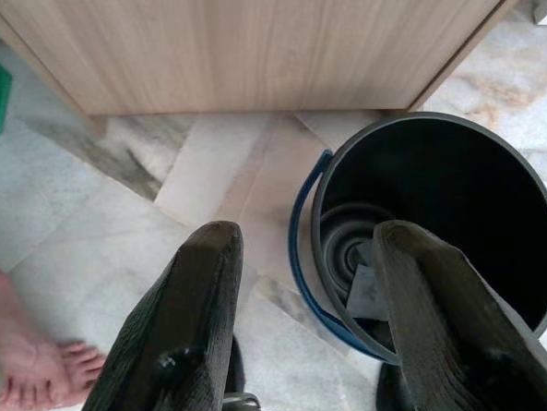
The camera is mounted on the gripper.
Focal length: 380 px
point (114,268) z distance from camera: 63.9 centimeters
farther from lens, point (517,126) or point (21,211): point (517,126)
measured depth of point (5,192): 65.7 centimeters
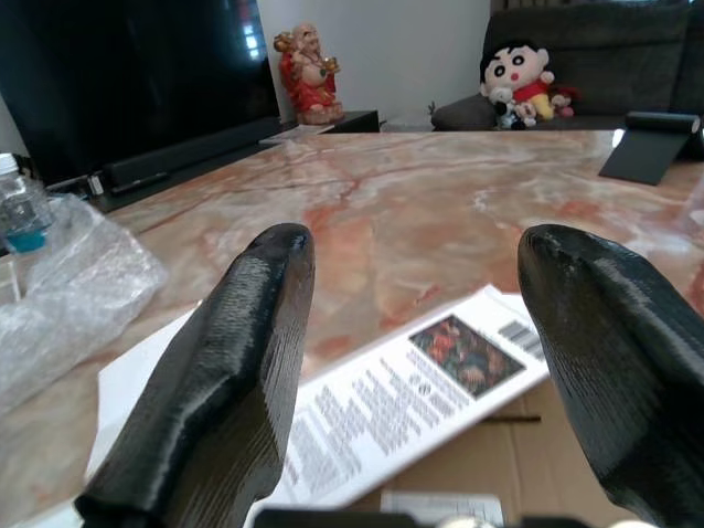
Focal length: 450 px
point (304,412) z distance from camera: 22.3 centimeters
farther from lens, point (423,207) or point (341,282): point (423,207)
measured depth of point (557,327): 8.3 centimeters
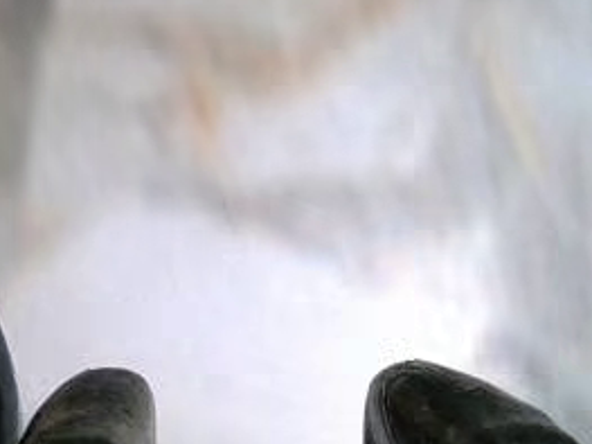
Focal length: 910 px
point (30,21) z distance from camera: 80.6 centimeters
measured depth of point (570,167): 88.5 centimeters
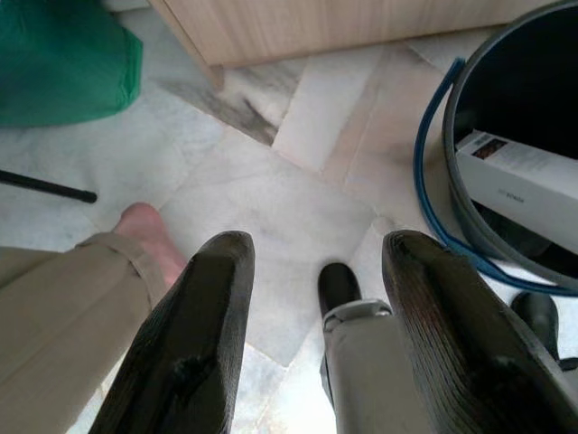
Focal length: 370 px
point (239,83) z distance from camera: 70.9 centimeters
measured depth of point (178,71): 73.0 centimeters
